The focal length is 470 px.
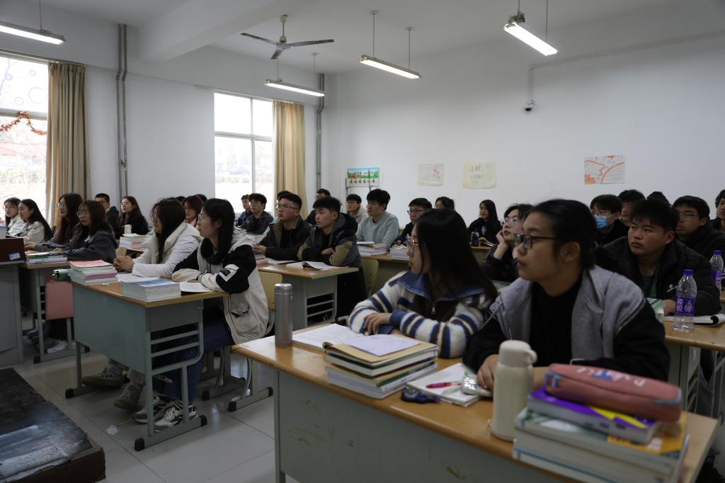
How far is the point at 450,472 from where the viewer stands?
4.02ft

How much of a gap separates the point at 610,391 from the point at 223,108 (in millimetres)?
8347

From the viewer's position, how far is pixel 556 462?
905 mm

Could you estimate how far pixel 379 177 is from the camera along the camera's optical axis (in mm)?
8898

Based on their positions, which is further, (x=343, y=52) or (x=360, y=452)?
(x=343, y=52)

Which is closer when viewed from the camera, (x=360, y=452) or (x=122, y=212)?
(x=360, y=452)

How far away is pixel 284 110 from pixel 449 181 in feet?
11.4

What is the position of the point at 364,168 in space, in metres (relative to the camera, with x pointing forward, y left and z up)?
(9.16, -0.03, 1.41)

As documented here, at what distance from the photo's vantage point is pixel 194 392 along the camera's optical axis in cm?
276

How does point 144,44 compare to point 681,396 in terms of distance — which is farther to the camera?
point 144,44

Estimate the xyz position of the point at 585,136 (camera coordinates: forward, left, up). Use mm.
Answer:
(6398, -3030, 1431)

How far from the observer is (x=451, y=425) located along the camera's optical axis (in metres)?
1.13

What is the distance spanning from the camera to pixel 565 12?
5.95 m

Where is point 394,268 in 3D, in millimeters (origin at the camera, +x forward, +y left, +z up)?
(4754, -319, -268)

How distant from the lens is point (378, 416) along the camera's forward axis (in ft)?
4.54

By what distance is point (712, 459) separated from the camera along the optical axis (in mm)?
2148

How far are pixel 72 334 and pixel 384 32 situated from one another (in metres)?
5.56

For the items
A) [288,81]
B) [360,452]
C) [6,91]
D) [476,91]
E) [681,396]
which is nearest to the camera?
[681,396]

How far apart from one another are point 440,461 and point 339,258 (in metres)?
2.76

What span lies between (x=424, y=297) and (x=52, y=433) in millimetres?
1568

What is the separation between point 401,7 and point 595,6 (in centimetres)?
237

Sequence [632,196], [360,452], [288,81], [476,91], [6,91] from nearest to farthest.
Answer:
[360,452]
[632,196]
[6,91]
[476,91]
[288,81]

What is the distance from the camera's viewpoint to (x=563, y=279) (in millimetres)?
1380
